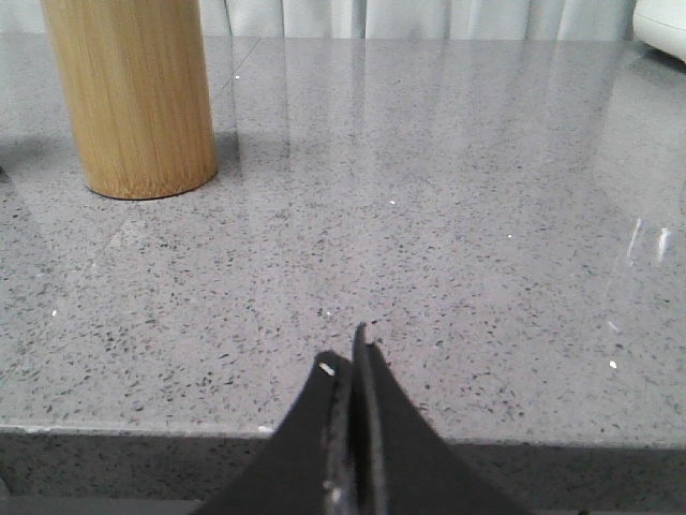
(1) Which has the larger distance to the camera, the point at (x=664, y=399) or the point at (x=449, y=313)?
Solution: The point at (x=449, y=313).
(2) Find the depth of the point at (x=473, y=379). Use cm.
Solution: 19.4 centimeters.
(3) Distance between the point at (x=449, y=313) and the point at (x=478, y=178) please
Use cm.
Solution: 14.3 centimeters.
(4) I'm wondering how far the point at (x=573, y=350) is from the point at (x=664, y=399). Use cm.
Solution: 3.3 centimeters.
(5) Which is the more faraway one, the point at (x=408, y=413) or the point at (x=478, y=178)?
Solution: The point at (x=478, y=178).
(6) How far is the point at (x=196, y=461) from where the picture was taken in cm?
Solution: 17.8 centimeters.
